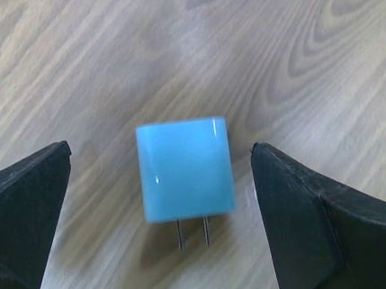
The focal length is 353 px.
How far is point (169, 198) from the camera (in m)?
0.150
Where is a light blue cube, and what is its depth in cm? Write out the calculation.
Position in the image: (185, 170)
Edge pixels: (141, 188), (232, 178)
Size in pixels = √((232 − 141)² + (188 − 178)²) = 92 px
Physical size ≈ 4.0 cm
Depth = focal length × physical size / size in pixels = 353 × 4.0 / 92 = 15.3 cm
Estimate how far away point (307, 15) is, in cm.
20.1
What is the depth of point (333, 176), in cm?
18.6
